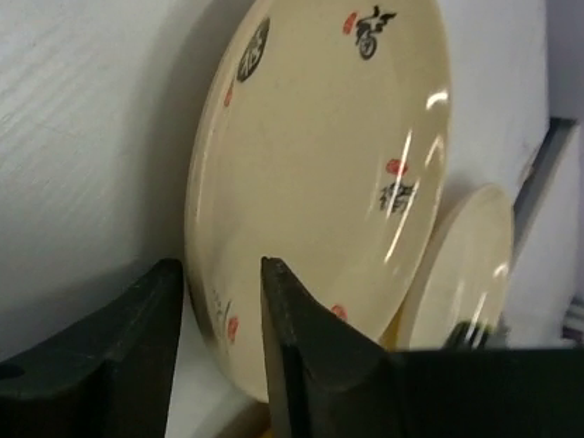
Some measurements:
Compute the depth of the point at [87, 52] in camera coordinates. 10.4 cm
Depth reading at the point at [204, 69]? 13.3 cm
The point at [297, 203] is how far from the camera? 17.9 cm
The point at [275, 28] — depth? 14.6 cm
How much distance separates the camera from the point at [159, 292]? 11.4 cm
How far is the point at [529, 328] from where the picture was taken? 53.3 cm
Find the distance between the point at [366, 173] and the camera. 21.4 cm
